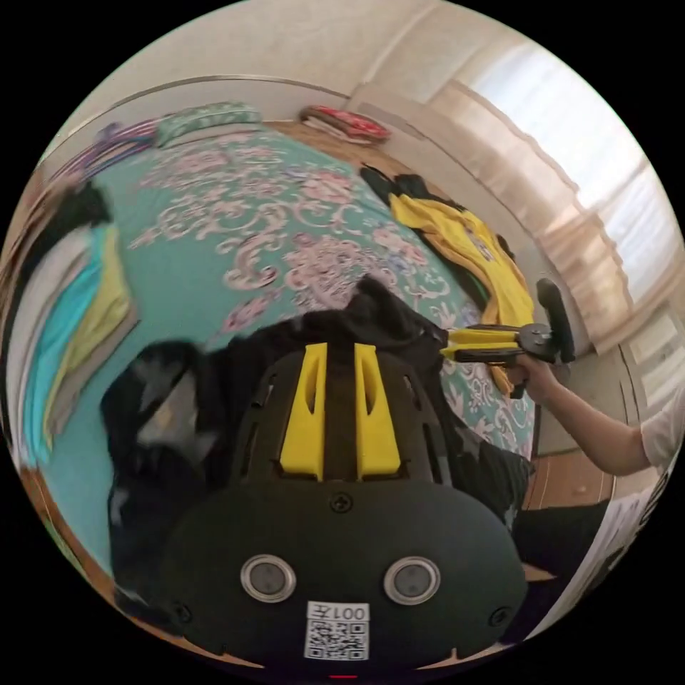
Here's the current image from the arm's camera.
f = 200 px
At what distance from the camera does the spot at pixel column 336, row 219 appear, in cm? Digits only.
40.6
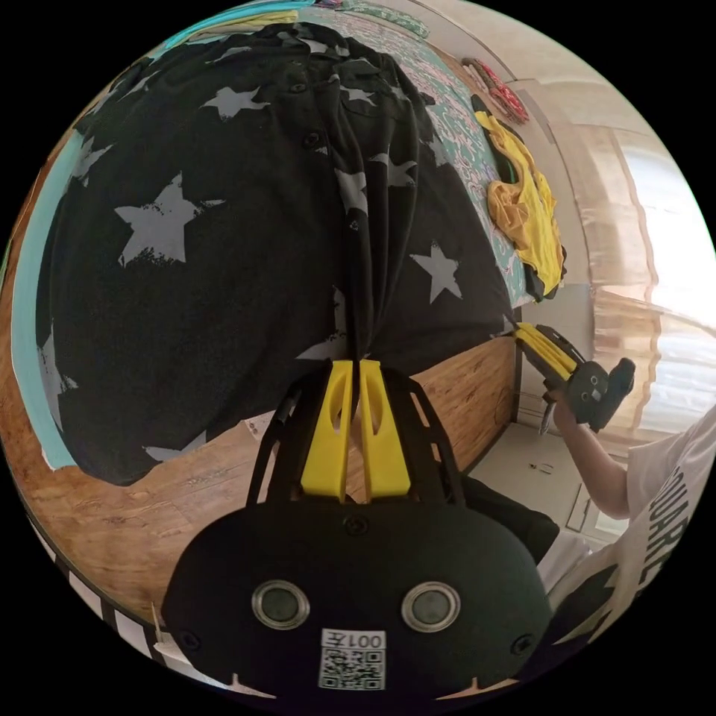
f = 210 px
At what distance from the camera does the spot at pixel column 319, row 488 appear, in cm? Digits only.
6.1
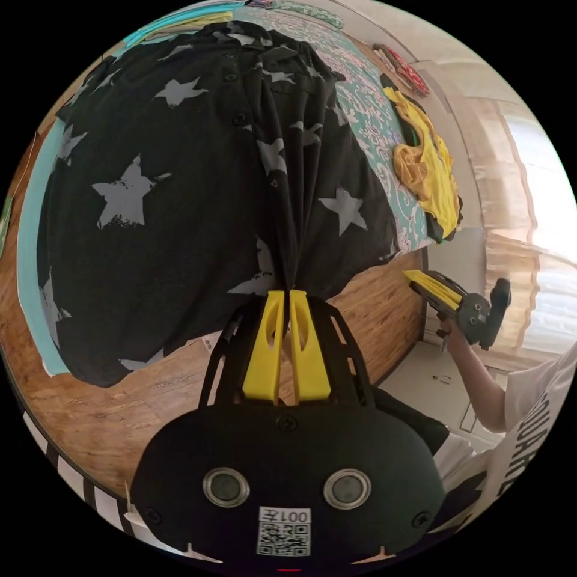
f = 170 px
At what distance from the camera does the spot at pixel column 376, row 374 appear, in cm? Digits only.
156.3
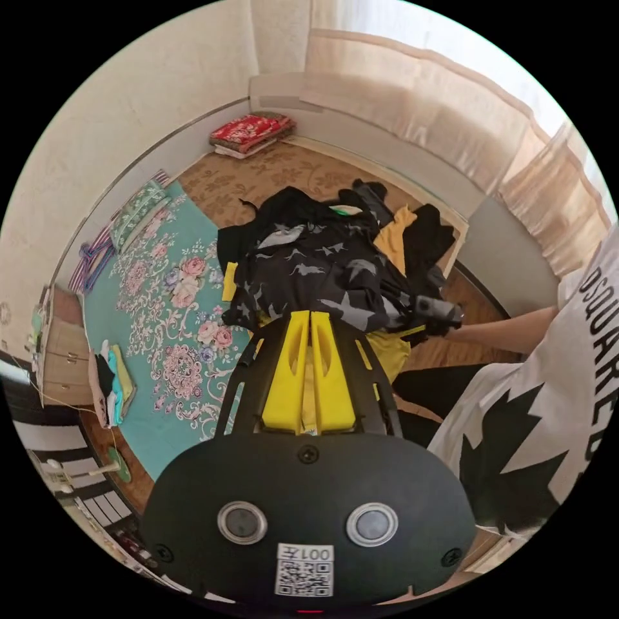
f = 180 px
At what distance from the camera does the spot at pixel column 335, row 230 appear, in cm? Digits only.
67.1
